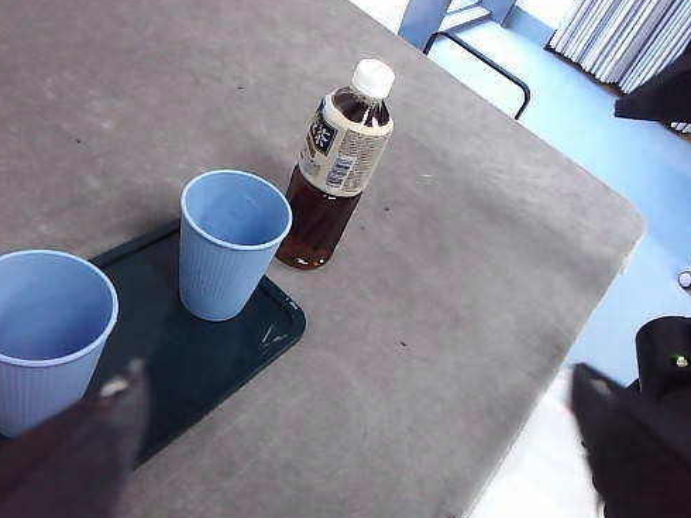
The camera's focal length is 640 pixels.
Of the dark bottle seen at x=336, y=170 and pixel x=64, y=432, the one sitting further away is the dark bottle seen at x=336, y=170.
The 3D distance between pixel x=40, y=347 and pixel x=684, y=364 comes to 493mm.
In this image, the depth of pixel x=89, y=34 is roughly 769mm.
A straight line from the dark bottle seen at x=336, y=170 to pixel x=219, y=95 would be 304mm long.
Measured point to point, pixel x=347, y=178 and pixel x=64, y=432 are 466mm apart.
